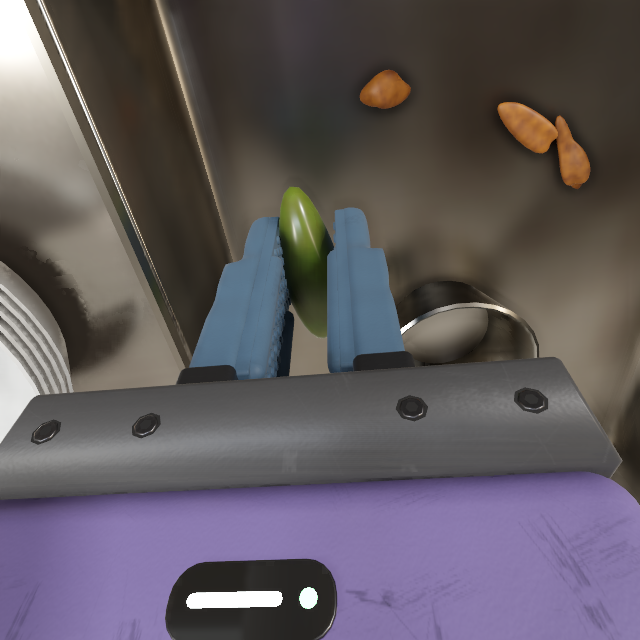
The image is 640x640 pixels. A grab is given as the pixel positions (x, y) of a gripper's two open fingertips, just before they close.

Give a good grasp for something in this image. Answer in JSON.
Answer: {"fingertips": [[382, 133], [389, 37]]}

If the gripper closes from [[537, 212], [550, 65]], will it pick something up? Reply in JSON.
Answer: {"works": true}

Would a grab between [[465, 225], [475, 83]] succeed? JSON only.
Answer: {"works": false, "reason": "slips"}

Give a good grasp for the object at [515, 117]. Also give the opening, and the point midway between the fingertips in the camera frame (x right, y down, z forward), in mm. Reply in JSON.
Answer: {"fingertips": [[490, 180], [603, 95]], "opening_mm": 52, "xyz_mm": [101, -81, 179]}

